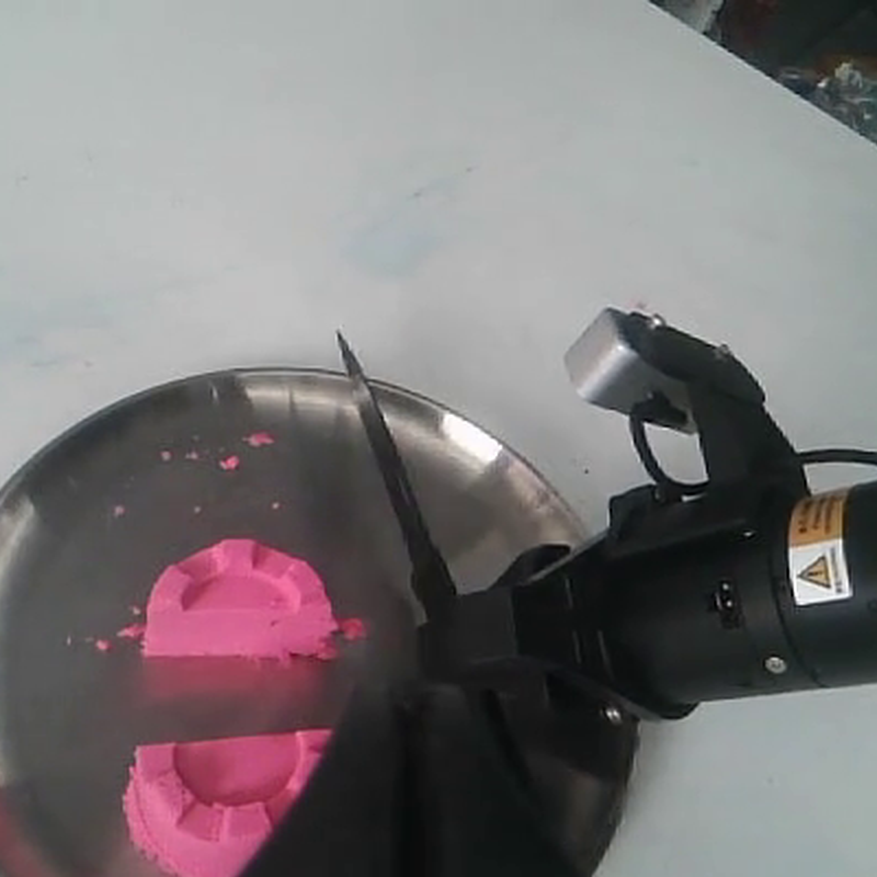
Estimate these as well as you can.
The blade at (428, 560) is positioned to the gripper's right.
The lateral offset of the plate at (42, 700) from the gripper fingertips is 5.0 in left.
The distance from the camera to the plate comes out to 15.3 in.
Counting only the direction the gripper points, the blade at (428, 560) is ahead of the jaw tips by 10.8 in.
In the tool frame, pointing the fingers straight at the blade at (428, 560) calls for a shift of 0.5 in right and 4.1 in down.
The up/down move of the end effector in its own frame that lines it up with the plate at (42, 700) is 5.5 in down.
